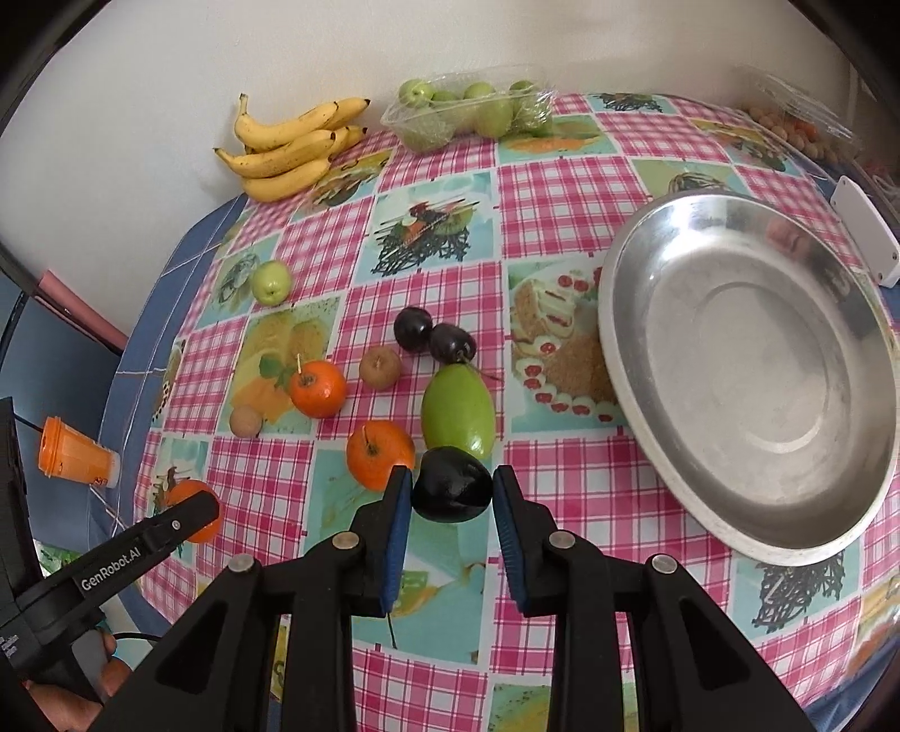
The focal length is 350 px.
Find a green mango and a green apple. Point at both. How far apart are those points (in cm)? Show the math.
Green mango: at (457, 405), depth ≈ 16.1 cm
Green apple: at (270, 283), depth ≈ 26.3 cm
Offset in the image plane ≈ 18.7 cm
Depth offset = 26.3 − 16.1 = 10.2 cm
Straight-line distance = √(offset in the image plane² + depth offset²) = √(18.7² + 10.2²) = 21.3 cm
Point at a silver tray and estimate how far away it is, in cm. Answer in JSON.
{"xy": [714, 268], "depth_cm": 17.2}
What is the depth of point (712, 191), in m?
0.158
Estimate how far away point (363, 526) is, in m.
0.085
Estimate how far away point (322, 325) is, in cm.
25.8
